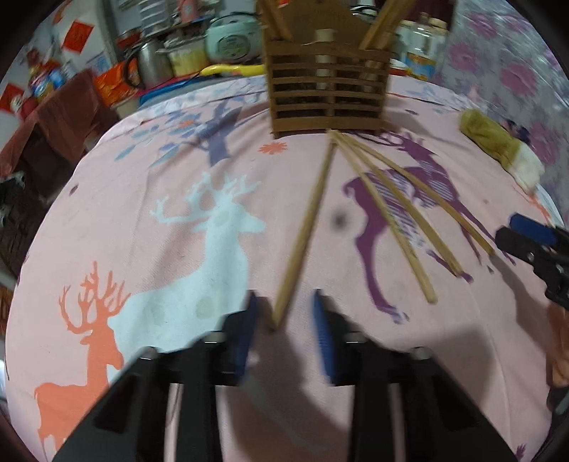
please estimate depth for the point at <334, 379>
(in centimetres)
Maybe 6.7 centimetres.
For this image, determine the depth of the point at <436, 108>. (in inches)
Estimated at 13.1 inches.
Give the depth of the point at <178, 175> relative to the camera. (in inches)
Close to 7.8 inches.
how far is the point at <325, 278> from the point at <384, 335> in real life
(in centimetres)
Close to 5.1 centimetres.
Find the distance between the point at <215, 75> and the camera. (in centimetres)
The depth is 52.1 centimetres.
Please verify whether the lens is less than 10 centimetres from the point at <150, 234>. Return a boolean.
False
